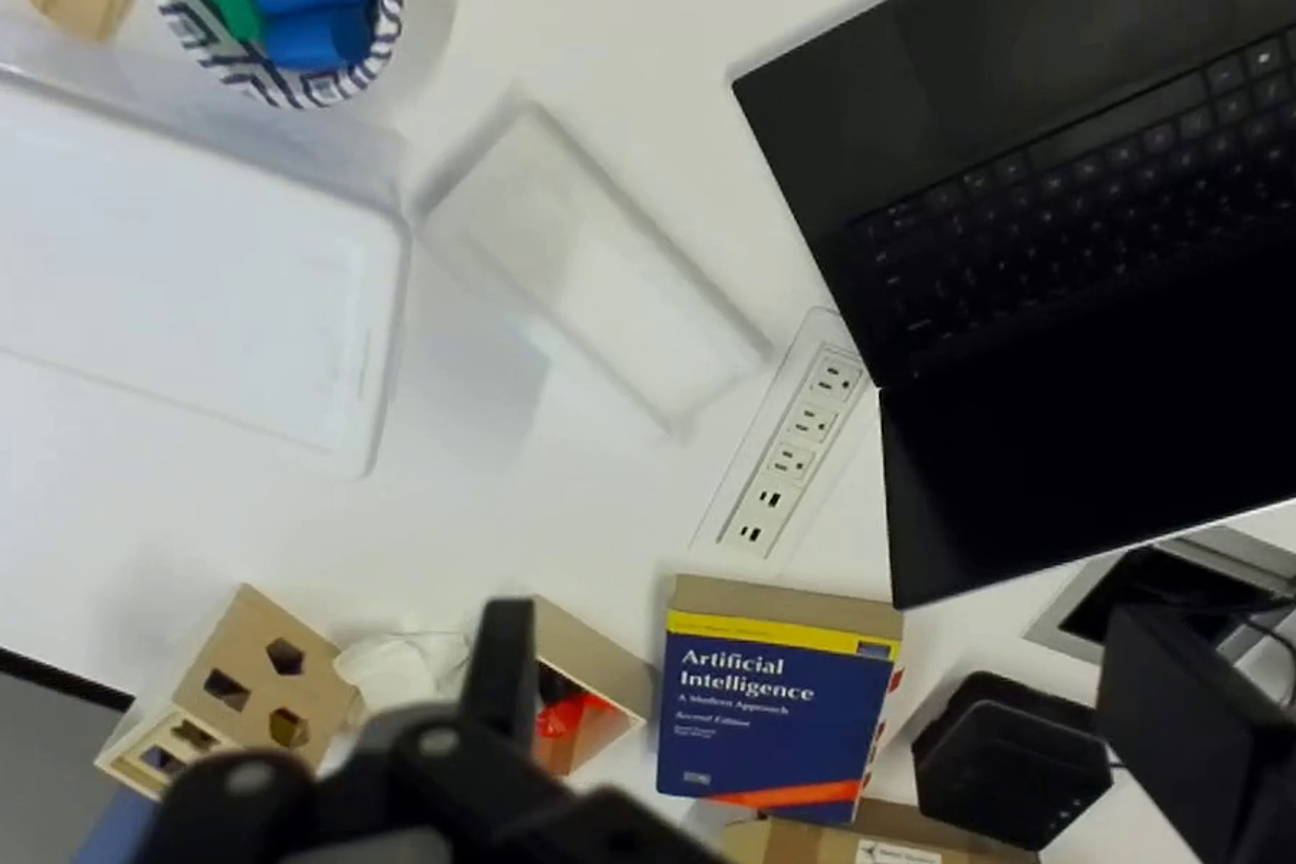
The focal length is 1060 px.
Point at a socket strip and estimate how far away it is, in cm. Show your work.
Pixel: (783, 447)
Endpoints: (749, 424), (838, 471)
Span in the image = √((838 - 749)² + (471 - 424)²) = 101 px
True span ≈ 7.4 cm
Distance from the camera = focal length · true span / span in the image = 1060 · 7.4 / 101 = 77.7 cm
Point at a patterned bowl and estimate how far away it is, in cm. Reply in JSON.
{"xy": [301, 89], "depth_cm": 63.5}
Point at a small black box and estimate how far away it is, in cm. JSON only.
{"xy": [1011, 761], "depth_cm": 85.4}
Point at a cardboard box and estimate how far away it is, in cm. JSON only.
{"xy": [891, 850], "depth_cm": 91.7}
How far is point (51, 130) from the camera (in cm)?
56.9
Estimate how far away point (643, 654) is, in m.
0.919
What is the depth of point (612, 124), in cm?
63.2
